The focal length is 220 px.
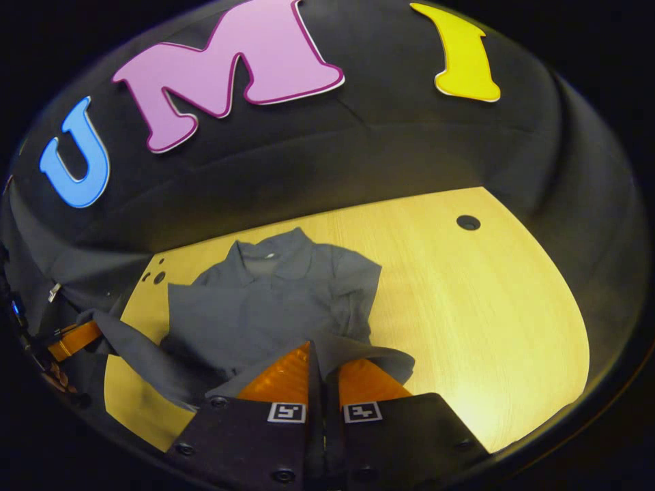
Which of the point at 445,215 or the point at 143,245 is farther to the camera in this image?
the point at 143,245

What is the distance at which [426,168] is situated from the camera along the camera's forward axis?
16.49 inches

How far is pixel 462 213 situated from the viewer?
1.432ft

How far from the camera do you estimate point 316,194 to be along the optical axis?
46.0 cm

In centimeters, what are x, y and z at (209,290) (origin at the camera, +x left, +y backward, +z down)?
(23.8, -38.7, 10.3)

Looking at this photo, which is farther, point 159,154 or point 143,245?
point 143,245

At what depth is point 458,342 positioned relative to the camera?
240 mm

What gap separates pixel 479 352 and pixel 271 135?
0.50 meters

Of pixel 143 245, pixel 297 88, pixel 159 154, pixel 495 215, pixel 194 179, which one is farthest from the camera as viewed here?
pixel 143 245

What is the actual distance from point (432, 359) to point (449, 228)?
0.30 m

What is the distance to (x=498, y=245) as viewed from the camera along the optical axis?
34.5 cm

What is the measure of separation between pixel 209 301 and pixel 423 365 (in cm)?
39.1

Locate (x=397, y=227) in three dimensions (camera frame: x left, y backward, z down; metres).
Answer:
(-0.151, -0.454, -0.045)

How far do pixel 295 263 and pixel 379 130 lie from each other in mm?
329

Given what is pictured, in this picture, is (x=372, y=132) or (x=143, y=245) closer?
(x=372, y=132)

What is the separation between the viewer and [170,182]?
34.5cm

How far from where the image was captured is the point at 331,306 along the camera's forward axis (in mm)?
327

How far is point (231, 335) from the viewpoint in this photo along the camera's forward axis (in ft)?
1.04

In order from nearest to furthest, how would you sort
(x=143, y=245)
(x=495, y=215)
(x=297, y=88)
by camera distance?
(x=297, y=88)
(x=495, y=215)
(x=143, y=245)

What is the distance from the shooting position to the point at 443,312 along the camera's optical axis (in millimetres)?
284

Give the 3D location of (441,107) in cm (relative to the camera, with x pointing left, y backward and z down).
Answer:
(-21.3, -28.2, -28.8)

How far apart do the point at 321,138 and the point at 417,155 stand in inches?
7.83

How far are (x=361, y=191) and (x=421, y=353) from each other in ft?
1.25
